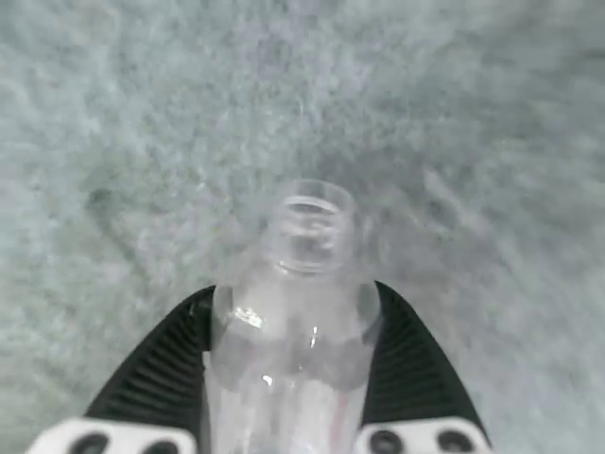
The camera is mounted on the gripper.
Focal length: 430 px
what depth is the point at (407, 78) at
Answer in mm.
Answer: It's about 116 millimeters away.
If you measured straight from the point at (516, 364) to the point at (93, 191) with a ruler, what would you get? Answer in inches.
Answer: About 6.3 inches, straight-line.
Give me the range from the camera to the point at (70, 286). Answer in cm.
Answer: Its depth is about 15.6 centimeters.
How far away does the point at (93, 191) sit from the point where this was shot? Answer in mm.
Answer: I'd say 138 millimeters.
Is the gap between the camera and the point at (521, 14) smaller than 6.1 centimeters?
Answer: no
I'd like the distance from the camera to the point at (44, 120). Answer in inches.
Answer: It's about 5.0 inches away.
